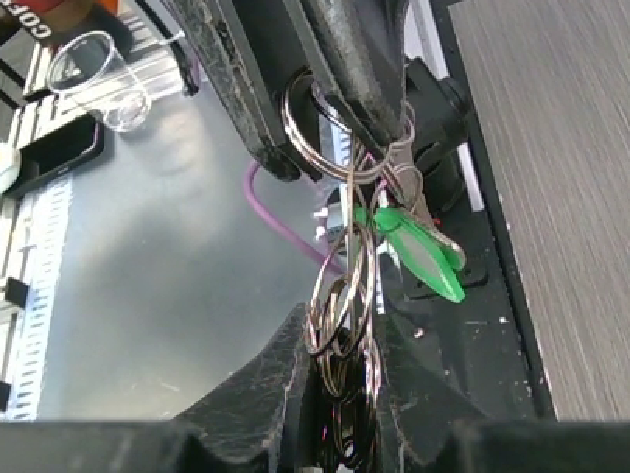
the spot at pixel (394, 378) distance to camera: 0.10 m.
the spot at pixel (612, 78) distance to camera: 0.53 m.
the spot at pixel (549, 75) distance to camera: 0.56 m.
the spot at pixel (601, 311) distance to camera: 0.44 m.
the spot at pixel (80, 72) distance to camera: 0.76 m.
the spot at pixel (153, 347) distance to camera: 0.59 m.
